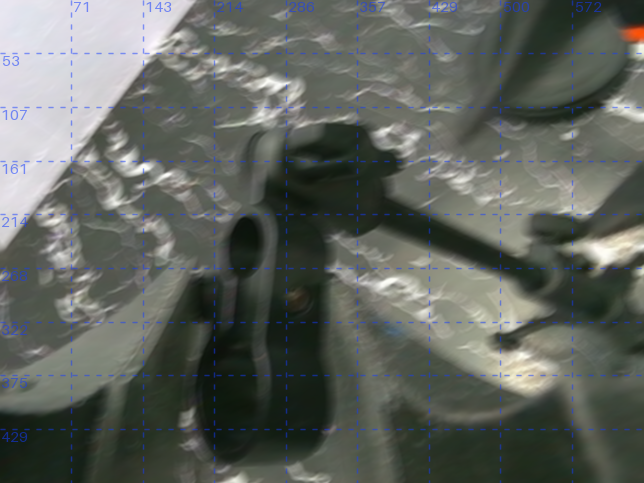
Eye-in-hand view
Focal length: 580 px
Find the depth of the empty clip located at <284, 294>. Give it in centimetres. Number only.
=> 13
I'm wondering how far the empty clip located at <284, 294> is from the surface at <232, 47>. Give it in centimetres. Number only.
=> 53
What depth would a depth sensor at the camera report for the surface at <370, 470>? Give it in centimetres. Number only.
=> 8
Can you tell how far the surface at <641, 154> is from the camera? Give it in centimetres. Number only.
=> 42
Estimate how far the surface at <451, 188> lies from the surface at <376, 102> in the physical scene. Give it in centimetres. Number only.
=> 11
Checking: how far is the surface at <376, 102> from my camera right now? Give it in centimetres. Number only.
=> 51
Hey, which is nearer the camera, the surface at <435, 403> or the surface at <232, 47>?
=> surface at <435, 403>
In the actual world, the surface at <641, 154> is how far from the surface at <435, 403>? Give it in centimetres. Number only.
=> 42
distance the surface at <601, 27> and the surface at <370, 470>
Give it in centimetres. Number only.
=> 45
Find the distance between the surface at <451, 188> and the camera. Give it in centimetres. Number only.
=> 46
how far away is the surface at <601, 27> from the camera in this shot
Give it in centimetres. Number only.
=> 44
